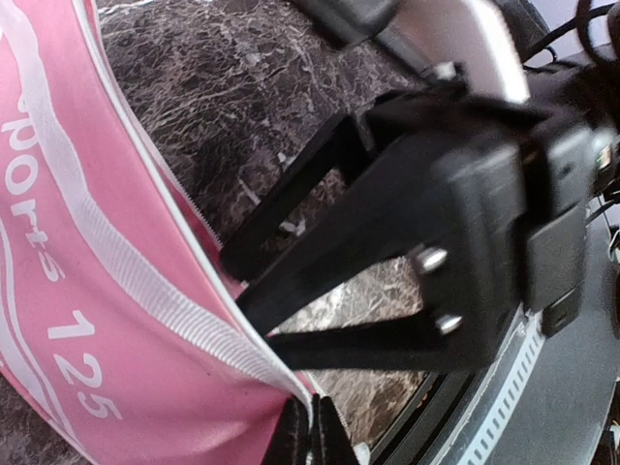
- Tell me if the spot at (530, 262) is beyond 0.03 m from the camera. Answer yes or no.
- Yes.
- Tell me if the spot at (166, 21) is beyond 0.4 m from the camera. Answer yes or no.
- No.
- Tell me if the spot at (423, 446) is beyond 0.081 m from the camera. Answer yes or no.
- Yes.
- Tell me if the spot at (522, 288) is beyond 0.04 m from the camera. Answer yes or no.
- Yes.
